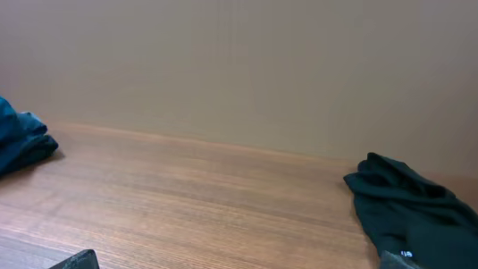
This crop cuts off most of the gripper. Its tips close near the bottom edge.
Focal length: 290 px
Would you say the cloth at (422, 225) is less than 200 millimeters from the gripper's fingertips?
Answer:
No.
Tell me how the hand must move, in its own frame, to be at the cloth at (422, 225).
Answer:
217 millimeters to the right / 152 millimeters down / 220 millimeters forward.
